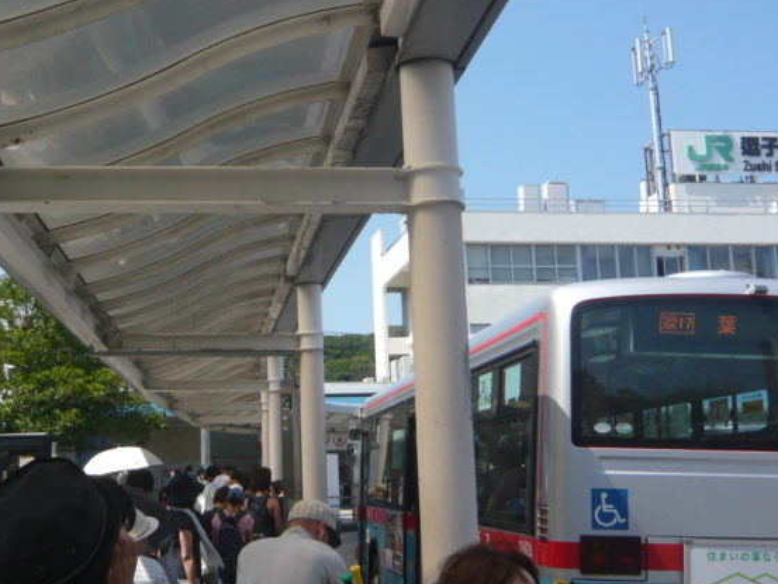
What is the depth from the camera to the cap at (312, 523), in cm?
438.9
